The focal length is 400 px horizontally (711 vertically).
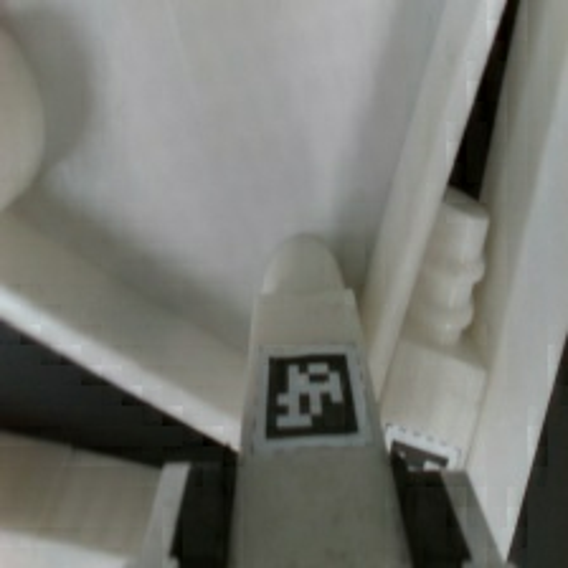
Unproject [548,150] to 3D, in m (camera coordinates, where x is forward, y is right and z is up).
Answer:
(0.119, 0.077, 0.022)

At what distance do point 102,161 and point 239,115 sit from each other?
5.3cm

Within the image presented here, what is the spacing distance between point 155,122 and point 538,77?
12.9 cm

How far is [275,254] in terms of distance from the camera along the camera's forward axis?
0.157 metres

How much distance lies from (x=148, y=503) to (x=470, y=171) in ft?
0.497

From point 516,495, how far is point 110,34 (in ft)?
0.561

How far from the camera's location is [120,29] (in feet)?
0.459

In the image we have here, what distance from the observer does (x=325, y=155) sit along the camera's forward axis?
0.149 metres

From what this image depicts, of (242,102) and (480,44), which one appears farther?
(242,102)

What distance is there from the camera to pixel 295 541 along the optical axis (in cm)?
6.6

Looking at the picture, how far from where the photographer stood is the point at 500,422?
138mm

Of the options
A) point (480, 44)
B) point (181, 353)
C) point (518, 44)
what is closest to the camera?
point (480, 44)

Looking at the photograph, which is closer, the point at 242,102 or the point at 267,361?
the point at 267,361

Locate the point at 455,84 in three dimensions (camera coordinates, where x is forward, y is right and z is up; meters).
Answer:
(0.115, 0.048, 0.031)

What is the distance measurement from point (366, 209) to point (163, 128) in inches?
3.05

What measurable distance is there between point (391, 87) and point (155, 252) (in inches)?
3.79

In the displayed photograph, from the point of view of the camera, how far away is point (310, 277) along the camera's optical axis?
0.145 meters

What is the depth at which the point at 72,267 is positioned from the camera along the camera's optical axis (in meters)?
0.158

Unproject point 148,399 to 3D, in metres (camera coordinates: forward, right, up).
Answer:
(0.150, -0.052, -0.025)

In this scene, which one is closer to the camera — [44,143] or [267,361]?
[267,361]

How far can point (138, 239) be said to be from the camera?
15.8 cm

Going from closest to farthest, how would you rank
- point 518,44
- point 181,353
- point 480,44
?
point 480,44
point 518,44
point 181,353

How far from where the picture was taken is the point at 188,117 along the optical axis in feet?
0.481
